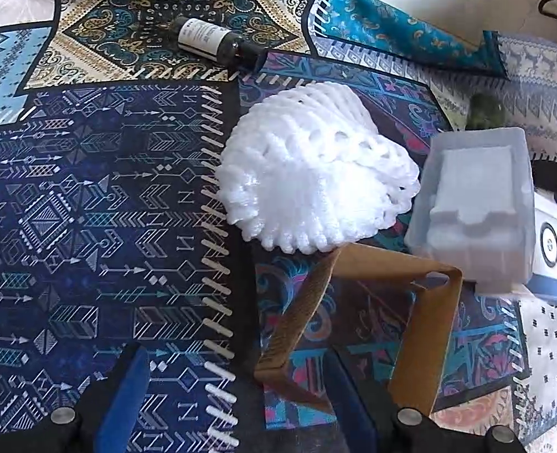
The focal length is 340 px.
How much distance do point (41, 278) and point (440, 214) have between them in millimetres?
203

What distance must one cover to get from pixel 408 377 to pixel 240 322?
8.4 cm

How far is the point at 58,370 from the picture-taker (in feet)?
0.37

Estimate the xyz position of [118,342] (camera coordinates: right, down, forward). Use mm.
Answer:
(-67, 48, 126)

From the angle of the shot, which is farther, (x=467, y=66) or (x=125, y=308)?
(x=467, y=66)

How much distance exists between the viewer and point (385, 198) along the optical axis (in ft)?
0.44

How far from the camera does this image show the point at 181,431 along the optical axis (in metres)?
0.12

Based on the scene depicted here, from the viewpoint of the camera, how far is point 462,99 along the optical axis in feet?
1.01

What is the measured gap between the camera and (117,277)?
139 millimetres

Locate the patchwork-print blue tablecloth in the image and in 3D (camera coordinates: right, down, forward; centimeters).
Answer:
(13, 216), at (-13.5, -0.9, 13.7)

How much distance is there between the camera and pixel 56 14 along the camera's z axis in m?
0.21

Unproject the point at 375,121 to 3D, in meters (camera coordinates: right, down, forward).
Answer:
(0.073, -0.079, 0.240)

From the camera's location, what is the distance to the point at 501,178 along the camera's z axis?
0.539 feet

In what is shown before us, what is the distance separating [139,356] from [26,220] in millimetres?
104

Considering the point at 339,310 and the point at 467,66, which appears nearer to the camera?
the point at 339,310

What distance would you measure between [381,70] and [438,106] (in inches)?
2.45

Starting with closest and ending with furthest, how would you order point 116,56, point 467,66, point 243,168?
point 243,168
point 116,56
point 467,66

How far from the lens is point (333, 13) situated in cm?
28.5
